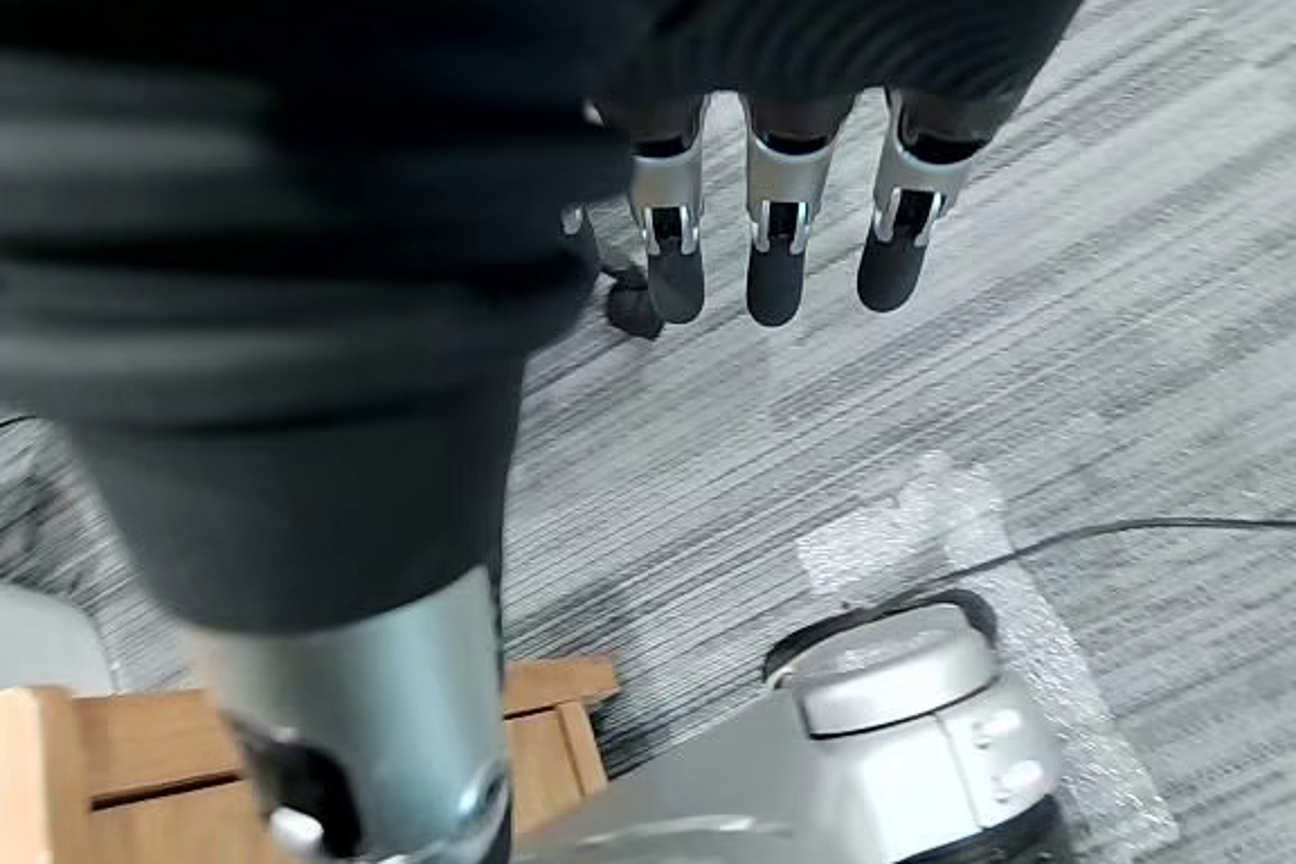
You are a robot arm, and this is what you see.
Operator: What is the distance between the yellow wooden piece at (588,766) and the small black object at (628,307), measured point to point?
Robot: 16.7 in
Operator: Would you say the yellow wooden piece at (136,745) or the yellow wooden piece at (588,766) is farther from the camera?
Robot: the yellow wooden piece at (588,766)
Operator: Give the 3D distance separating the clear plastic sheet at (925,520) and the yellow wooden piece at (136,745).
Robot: 21.5 in
